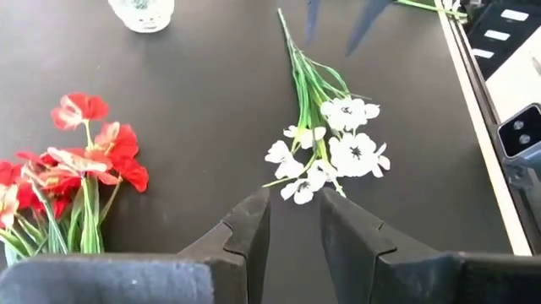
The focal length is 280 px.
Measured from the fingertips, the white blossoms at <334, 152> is 130 mm away.
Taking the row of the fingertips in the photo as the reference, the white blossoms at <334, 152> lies above it.
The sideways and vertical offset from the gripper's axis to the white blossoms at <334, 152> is 41 mm right and 22 mm down.
